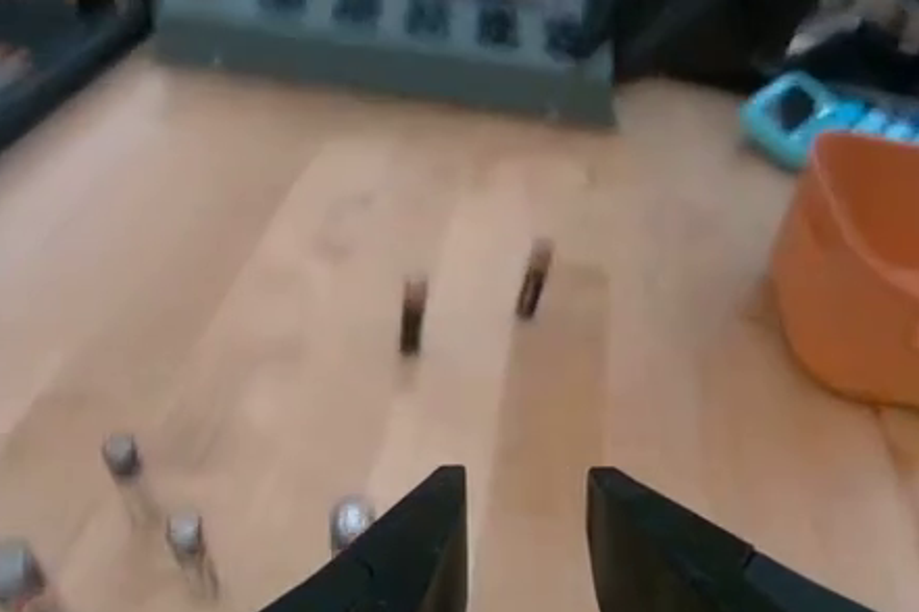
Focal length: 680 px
For alignment with the silver battery located at (351, 513), is a rightward move of the end effector required? Answer yes or no. -> no
Looking at the wrist camera feed, what's the up/down separation between the silver battery located at (351, 513) and the gripper's pointing line? Use a full sentence. -> According to the wrist camera, the silver battery located at (351, 513) sits relative to the claw's center line at 5.2 centimeters down.
By how much should the gripper move forward to bring its tips level with the silver battery located at (351, 513)? Use a full sentence. -> Only counting the approach direction, the silver battery located at (351, 513) is forward of the fingertip plane by 8.2 centimeters.
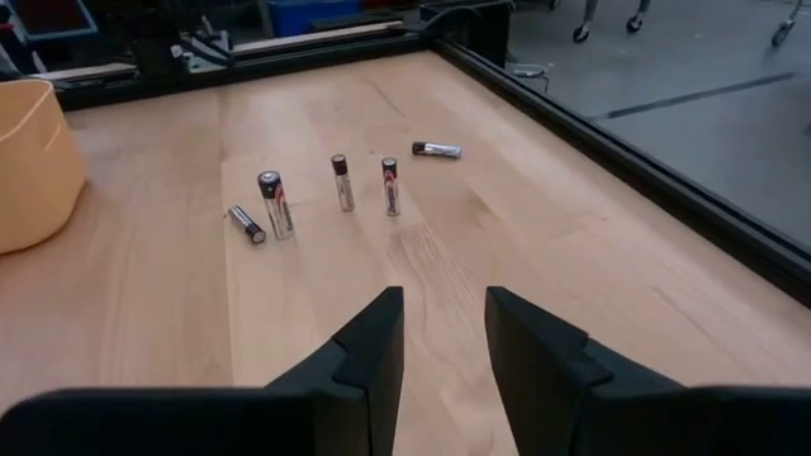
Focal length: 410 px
For alignment with the yellow tray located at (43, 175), is a rightward move of the end effector required? Answer yes or no. -> no
By how much should the gripper move forward to bring its tips level with the silver battery located at (449, 151)? Use a full sentence. -> Only counting the approach direction, the silver battery located at (449, 151) is forward of the fingertip plane by 26.2 centimeters.
